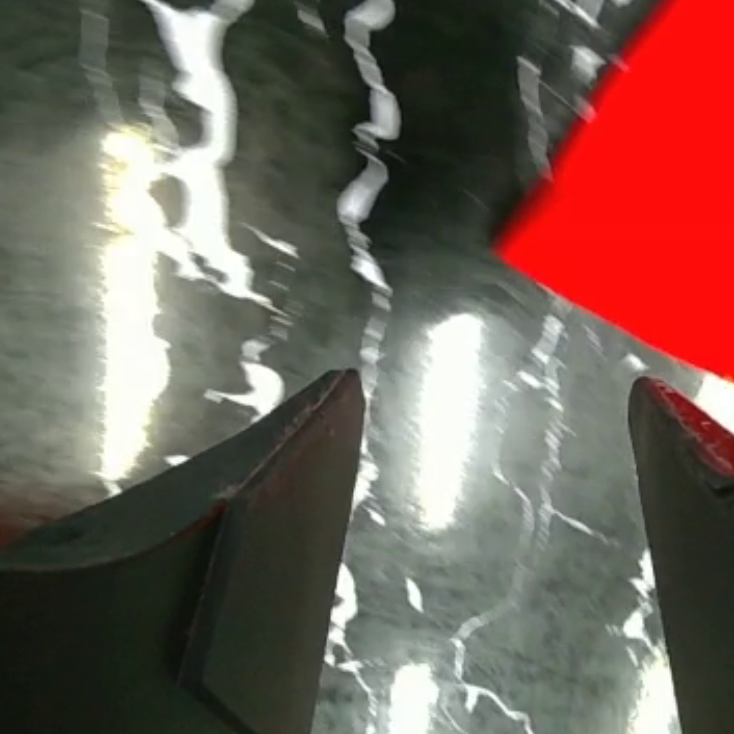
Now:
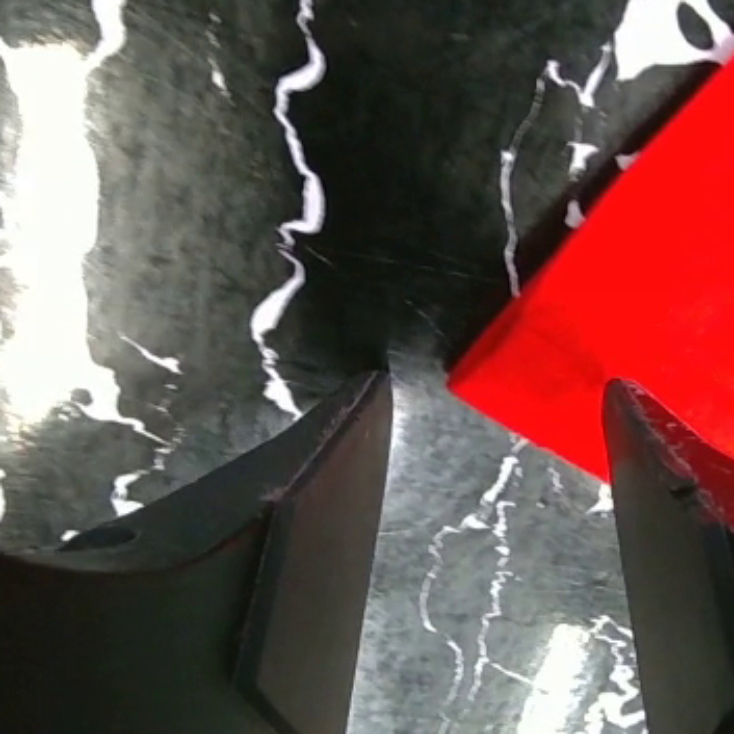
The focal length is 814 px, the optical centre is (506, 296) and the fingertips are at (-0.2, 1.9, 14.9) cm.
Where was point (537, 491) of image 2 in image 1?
[583, 352]
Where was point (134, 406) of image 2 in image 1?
[261, 284]
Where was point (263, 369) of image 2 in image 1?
[350, 247]
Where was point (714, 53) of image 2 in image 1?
out of view
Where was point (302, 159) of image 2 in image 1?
[378, 79]
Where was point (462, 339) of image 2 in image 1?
[505, 214]
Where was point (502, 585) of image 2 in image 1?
[557, 438]
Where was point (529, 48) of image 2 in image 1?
out of view
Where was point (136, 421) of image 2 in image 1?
[263, 296]
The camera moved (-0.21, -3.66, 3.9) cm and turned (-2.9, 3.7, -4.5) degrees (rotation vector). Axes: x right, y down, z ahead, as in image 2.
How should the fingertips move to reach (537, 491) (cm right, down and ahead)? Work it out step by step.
In image 1: (583, 352)
Lens distortion: small
Corrected for the turn = (583, 352) rotated by (2.9, -3.7, 4.5) degrees = (527, 314)
Parallax in y = 314 - 491 = -177 px
Pixels from centre = 314 - 296 = 18 px
Depth = (focal length · move down - pixels from centre · move ahead) / parallax = (814 · (-3.66) - 18 · 3.9) / (-177) = (-2979.24 - 70.2) / (-177) = -3049.44 / (-177) = 17.2 cm
Right of the camera = (x - centre x) · depth / focal length = (537 - 506) · 17.2 / 814 = 0.7 cm
Down from the camera = (y - centre y) · depth / focal length = (491 - 296) · 17.2 / 814 = 4.1 cm
Offset = (right, down, depth) - fingertips = (0.7, 4.1, 17.2) - (-0.2, 1.9, 14.9) = (0.9, 2.2, 2.3) cm
Between the fingers? no
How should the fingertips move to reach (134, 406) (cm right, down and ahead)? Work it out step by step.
In image 1: (261, 284)
Lens distortion: small
Corrected for the turn = (261, 284) rotated by (2.9, -3.7, 4.5) degrees = (205, 220)
Parallax in y = 220 - 406 = -186 px
Pixels from centre = 220 - 296 = -76 px
Depth = (focal length · move down - pixels from centre · move ahead) / parallax = (814 · (-3.66) - (-76) · 3.9) / (-186) = (-2979.24 - (-296.4)) / (-186) = -2682.84 / (-186) = 14.4 cm
Right of the camera = (x - centre x) · depth / focal length = (134 - 506) · 14.4 / 814 = -6.6 cm
Down from the camera = (y - centre y) · depth / focal length = (406 - 296) · 14.4 / 814 = 1.9 cm
Offset = (right, down, depth) - fingertips = (-6.6, 1.9, 14.4) - (-0.2, 1.9, 14.9) = (-6.4, 0.0, -0.5) cm
Between the fingers? no
